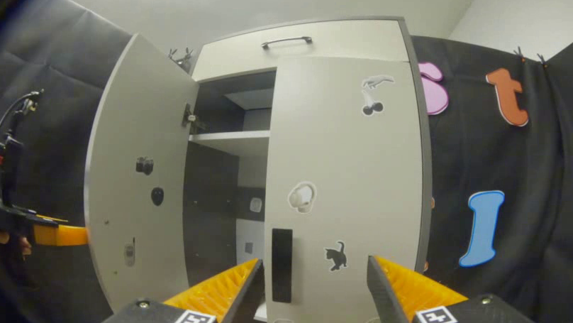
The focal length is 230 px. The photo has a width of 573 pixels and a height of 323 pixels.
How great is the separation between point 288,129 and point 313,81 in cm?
11.5

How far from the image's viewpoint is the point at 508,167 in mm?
504

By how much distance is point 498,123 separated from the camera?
0.532 m

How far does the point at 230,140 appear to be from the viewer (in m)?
0.520

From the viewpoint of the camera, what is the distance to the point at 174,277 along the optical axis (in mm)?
414

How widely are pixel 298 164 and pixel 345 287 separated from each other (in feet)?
0.849

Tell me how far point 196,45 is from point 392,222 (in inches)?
85.75

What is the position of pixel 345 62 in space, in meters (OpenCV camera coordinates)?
(0.109, -0.221, 0.394)

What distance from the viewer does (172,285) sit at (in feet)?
1.310

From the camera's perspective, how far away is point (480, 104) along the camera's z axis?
56.7 cm

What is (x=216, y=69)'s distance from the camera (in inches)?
19.92

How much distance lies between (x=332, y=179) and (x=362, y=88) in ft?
0.638

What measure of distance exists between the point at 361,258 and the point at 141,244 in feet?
1.334

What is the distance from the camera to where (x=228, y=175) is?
2.285 ft

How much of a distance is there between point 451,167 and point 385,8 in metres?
2.045

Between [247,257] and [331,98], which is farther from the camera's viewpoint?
[247,257]

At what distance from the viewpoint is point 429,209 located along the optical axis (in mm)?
316

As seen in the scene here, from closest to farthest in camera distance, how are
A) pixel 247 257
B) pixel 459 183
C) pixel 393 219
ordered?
pixel 393 219 < pixel 459 183 < pixel 247 257

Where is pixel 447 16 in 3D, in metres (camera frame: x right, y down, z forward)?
(1.598, -1.760, 1.461)

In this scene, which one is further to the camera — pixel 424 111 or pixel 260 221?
pixel 260 221

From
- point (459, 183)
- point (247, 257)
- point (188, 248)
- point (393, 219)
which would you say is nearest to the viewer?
point (393, 219)

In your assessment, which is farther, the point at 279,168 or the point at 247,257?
the point at 247,257

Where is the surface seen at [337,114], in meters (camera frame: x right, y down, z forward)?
(0.087, -0.093, 0.381)
